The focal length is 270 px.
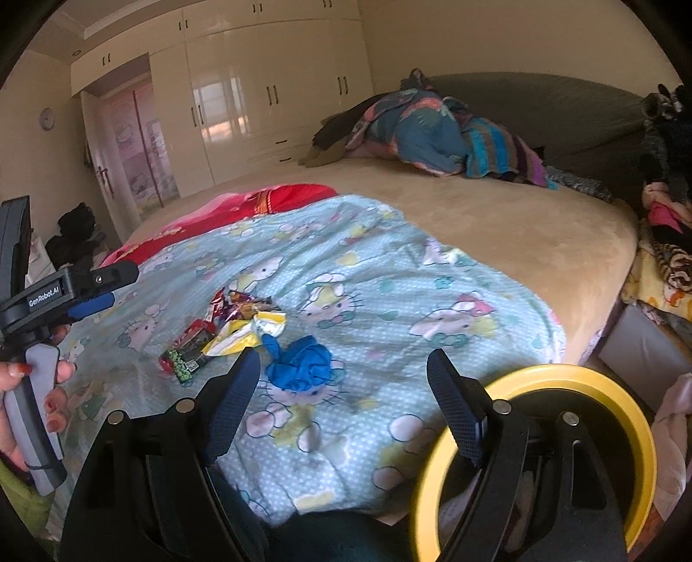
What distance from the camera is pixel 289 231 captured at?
60.2cm

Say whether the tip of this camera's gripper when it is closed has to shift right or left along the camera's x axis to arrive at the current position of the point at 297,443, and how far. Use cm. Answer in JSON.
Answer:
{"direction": "left", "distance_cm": 4.5}

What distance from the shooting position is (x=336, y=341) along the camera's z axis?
12.05 inches

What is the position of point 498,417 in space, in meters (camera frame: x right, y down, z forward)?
(0.049, 0.042, 0.066)

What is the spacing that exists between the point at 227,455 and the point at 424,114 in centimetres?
115.6

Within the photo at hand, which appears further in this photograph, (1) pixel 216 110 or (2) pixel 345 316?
(1) pixel 216 110

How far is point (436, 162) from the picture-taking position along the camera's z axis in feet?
3.00

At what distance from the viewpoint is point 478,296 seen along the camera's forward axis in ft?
1.05

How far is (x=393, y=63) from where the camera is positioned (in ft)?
6.57

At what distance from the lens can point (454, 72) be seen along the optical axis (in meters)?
1.47

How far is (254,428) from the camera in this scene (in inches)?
8.34

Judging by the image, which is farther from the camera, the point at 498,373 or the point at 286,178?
the point at 286,178

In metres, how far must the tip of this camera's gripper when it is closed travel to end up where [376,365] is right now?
0.16

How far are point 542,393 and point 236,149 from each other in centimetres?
289.0

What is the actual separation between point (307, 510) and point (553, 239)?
0.67m

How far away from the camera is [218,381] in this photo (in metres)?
0.09

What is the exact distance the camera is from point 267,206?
730mm

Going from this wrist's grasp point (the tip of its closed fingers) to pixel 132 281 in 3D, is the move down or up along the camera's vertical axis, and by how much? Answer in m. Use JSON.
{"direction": "up", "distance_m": 0.038}

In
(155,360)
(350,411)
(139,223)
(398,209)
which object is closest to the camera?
(350,411)

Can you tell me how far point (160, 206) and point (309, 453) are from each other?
12.734 ft

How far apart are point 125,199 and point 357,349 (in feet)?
11.71

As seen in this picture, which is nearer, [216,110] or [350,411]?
[350,411]

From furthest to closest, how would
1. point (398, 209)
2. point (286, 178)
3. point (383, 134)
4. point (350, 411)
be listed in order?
point (286, 178) > point (383, 134) > point (398, 209) > point (350, 411)

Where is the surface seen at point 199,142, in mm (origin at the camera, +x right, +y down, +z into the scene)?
(-1452, -1420, 2089)

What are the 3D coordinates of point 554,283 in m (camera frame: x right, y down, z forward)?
(0.361, -0.002, 0.351)

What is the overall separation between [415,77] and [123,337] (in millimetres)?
2124

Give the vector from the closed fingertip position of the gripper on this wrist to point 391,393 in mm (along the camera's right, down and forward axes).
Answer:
(44, 68, 107)
